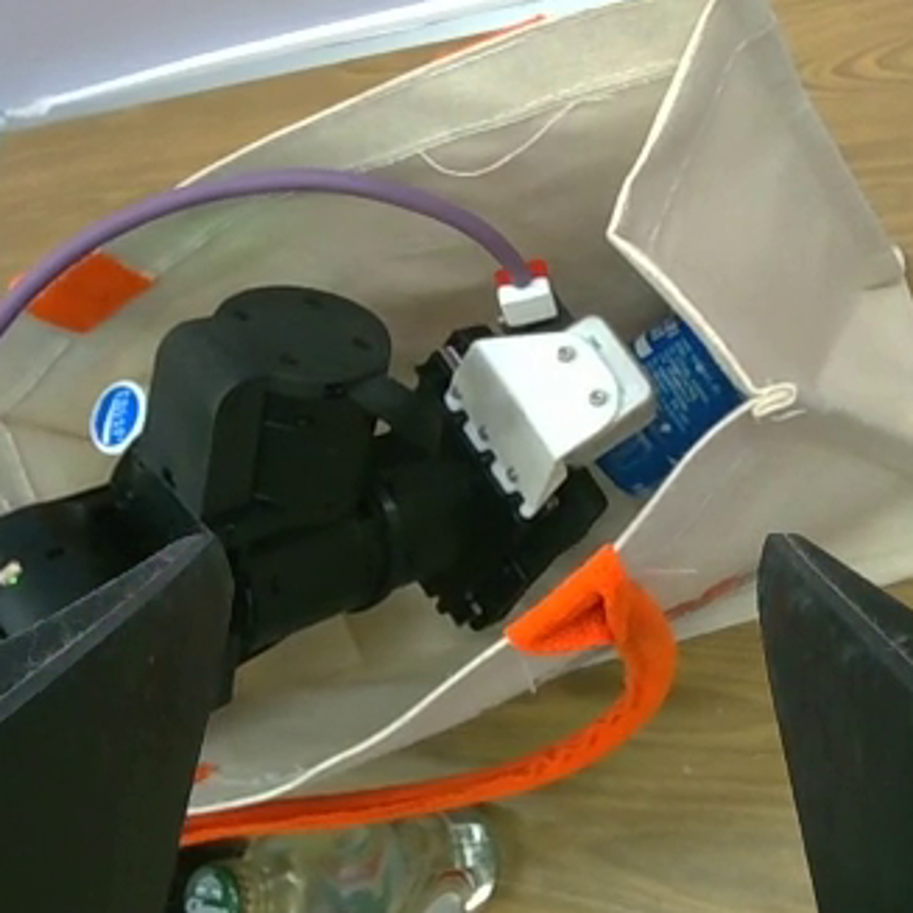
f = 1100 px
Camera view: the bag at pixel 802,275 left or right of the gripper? Right
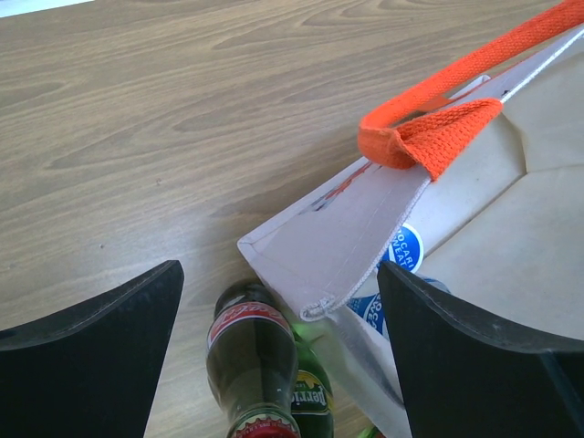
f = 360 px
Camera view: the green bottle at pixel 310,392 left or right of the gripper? Right
